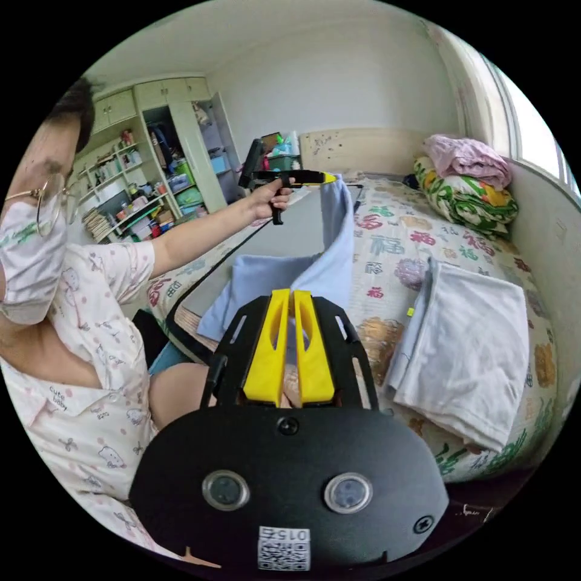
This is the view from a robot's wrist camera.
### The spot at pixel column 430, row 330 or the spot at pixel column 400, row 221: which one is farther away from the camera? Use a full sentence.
Of the spot at pixel column 430, row 330 and the spot at pixel column 400, row 221, the one sitting further away is the spot at pixel column 400, row 221.

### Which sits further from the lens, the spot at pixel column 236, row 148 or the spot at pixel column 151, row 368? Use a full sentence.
Ranking the spot at pixel column 151, row 368 and the spot at pixel column 236, row 148 by depth, the farther comes out as the spot at pixel column 236, row 148.

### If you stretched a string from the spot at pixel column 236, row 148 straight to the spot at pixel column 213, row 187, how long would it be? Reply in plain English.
Straight-line distance, the spot at pixel column 236, row 148 to the spot at pixel column 213, row 187: 99.6 cm.

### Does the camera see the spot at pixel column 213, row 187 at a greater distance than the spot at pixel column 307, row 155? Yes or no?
yes

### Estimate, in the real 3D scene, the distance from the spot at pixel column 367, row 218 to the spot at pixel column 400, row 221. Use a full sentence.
The vector from the spot at pixel column 367, row 218 to the spot at pixel column 400, row 221 has a length of 24.6 cm.

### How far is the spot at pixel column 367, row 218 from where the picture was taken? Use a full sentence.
The distance from the camera to the spot at pixel column 367, row 218 is 106.7 cm.

